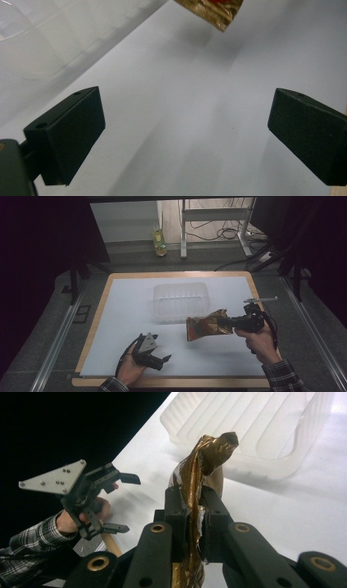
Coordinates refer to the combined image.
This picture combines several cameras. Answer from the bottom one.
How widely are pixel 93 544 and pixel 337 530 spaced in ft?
1.397

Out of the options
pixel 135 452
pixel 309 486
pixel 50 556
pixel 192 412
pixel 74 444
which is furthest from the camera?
pixel 74 444

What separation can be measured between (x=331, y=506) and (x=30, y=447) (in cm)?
74.6

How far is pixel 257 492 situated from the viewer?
248 mm

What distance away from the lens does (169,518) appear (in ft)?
0.254

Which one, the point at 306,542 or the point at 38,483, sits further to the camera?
the point at 38,483

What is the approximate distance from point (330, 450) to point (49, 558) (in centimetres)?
57.0

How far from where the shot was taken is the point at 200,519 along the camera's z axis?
0.084m

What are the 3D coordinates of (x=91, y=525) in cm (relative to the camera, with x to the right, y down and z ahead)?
(-13.4, 5.9, 29.4)

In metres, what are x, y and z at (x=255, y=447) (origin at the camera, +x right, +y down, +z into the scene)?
(0.131, -0.066, 0.280)

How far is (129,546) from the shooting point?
33.3 cm

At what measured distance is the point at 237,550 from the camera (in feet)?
0.197

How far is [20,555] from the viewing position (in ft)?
1.242

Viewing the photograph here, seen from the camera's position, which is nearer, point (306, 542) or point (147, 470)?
point (306, 542)

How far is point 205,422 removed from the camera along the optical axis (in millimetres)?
315

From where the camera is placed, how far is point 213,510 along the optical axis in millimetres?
79

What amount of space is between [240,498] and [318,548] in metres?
0.105
